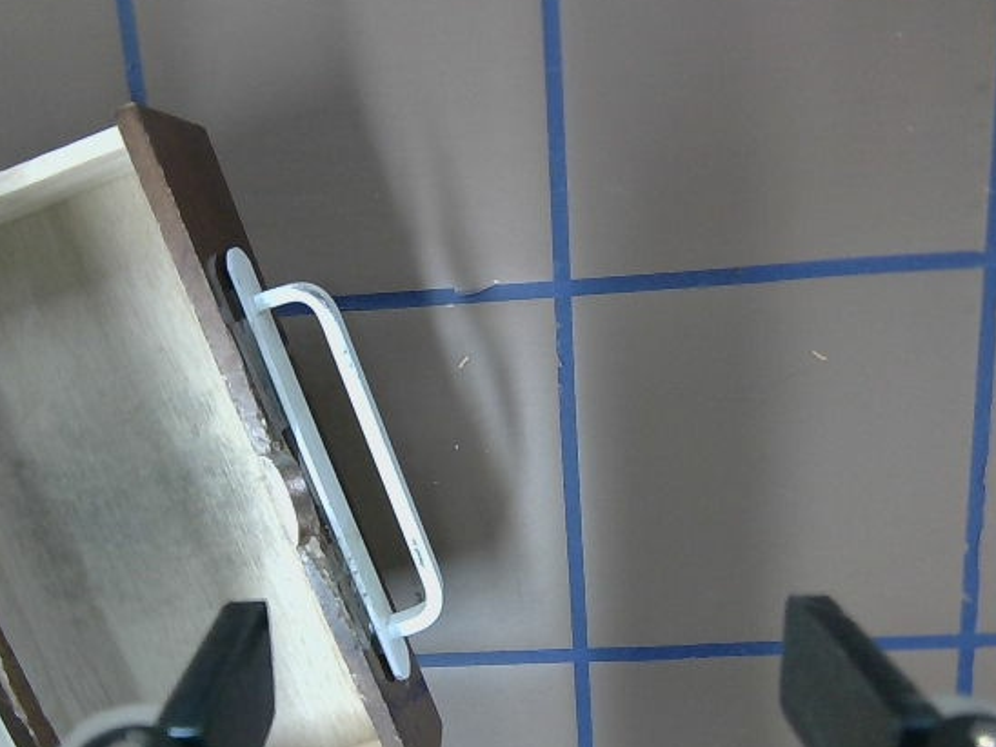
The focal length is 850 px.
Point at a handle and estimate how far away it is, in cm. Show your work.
Pixel: (391, 626)
Edge pixels: (282, 286), (416, 631)
Apparent span = sqrt((416 - 282)^2 + (631 - 286)^2) = 370 px
Real span ≈ 16.3 cm
Depth = focal length * real span / apparent span = 850 * 16.3 / 370 = 37.4 cm
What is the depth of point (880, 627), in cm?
52.7
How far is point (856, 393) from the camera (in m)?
0.494
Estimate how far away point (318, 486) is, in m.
0.356
